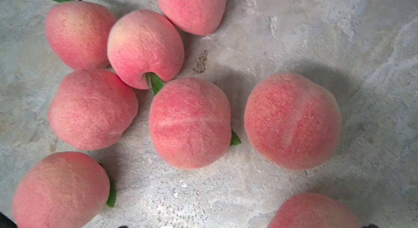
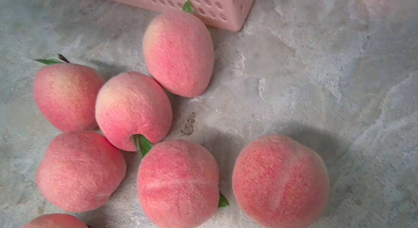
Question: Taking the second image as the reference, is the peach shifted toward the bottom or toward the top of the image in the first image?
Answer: toward the top

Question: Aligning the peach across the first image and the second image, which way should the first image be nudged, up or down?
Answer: down

